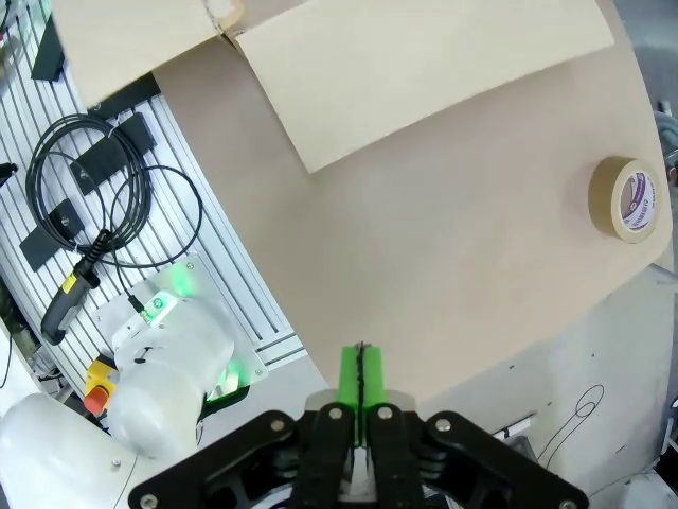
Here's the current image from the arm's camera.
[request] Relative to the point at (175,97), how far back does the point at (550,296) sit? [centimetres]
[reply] 10.6 centimetres
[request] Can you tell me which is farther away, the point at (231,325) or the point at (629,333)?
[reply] the point at (629,333)
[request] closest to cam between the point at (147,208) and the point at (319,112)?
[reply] the point at (319,112)
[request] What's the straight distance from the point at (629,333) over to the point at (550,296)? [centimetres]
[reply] 181.8 centimetres
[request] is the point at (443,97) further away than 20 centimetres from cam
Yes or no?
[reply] yes
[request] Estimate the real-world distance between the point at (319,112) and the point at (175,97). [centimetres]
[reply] 19.3 centimetres
